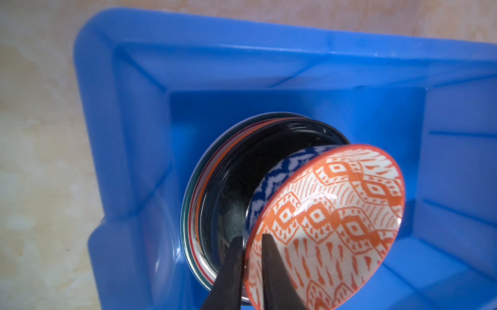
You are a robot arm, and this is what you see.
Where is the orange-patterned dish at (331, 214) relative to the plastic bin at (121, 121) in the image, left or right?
right
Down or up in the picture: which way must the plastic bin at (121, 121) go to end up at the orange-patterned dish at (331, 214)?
down
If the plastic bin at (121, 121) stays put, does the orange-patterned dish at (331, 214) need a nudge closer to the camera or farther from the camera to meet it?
closer
